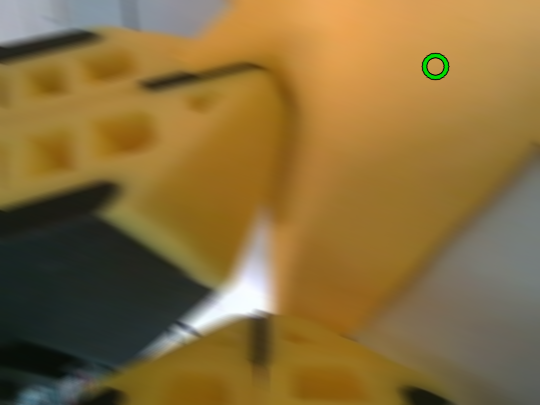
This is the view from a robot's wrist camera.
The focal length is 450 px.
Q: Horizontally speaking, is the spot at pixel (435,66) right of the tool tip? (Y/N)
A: Y
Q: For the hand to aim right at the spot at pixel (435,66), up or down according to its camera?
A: up
